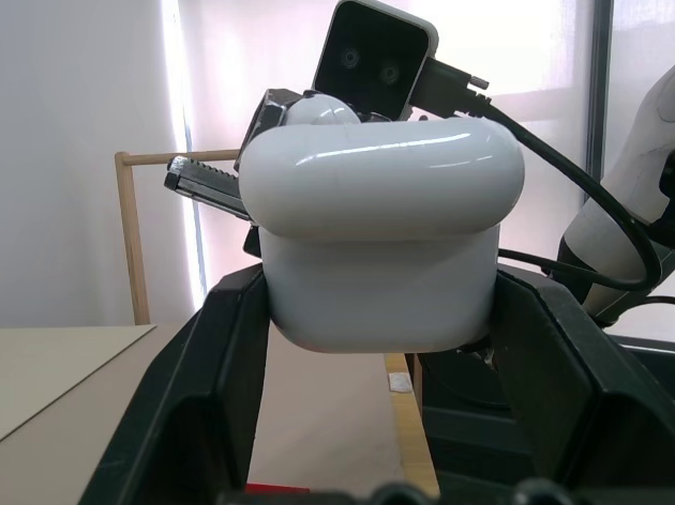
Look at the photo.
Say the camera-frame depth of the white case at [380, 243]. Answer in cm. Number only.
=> 8.5
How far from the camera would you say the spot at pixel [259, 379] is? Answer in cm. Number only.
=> 8.7
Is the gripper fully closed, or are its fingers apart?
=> Its fingers are apart, with an object between them.
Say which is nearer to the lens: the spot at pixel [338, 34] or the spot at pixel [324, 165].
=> spot at pixel [324, 165]
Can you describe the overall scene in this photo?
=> A glossy white rounded case is held between two dark gripper fingers in the foreground. Behind it are a device with a dark glossy face and a black cable, part of a white robot arm on the right, and a pale tabletop on the left. Bright light comes through pale coverings in the background.
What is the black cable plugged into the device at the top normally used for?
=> It is normally used to carry power or data to and from a device.
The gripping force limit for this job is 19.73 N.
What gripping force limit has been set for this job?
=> The gripping force limit is 19.73 N.
